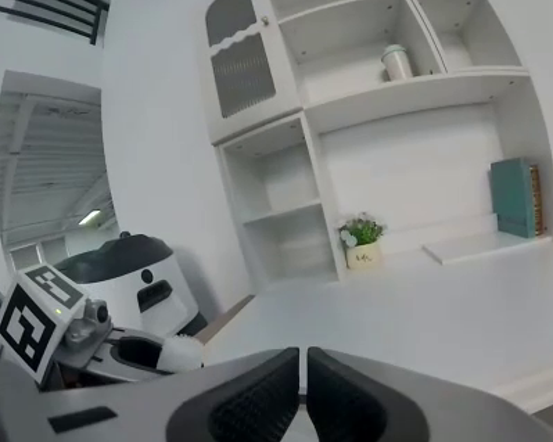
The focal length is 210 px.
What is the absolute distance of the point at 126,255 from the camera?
67.1 centimetres

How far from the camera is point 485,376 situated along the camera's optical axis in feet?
0.447

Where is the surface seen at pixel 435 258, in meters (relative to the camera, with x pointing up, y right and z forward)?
(-0.100, 0.469, 0.507)

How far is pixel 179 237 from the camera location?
3.564 ft

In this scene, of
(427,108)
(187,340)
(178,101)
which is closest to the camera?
(187,340)

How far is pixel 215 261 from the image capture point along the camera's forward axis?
1.005 metres

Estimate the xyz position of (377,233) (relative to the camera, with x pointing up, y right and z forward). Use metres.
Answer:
(-0.035, 0.327, 0.631)

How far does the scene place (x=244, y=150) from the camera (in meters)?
0.713

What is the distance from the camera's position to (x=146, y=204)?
1.174 meters

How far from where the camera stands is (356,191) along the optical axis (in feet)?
2.408

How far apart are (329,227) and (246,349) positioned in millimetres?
360

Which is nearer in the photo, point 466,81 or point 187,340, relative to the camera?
point 187,340

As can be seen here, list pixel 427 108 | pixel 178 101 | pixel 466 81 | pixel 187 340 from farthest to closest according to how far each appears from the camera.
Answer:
1. pixel 178 101
2. pixel 427 108
3. pixel 466 81
4. pixel 187 340

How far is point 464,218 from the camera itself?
0.583 m

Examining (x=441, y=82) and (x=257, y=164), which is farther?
(x=257, y=164)

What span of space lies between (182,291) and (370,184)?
2.872ft

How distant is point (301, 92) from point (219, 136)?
0.901ft

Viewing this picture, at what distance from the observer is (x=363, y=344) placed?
0.949ft

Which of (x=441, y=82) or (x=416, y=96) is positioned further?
(x=416, y=96)

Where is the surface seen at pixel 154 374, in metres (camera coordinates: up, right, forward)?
(-0.126, -0.109, 0.141)

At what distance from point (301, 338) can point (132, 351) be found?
28.8cm

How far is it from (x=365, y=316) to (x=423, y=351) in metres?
0.147

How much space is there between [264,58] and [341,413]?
0.739m
